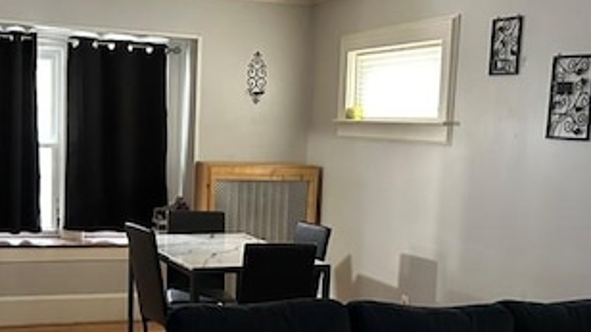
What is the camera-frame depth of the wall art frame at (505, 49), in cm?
461.9
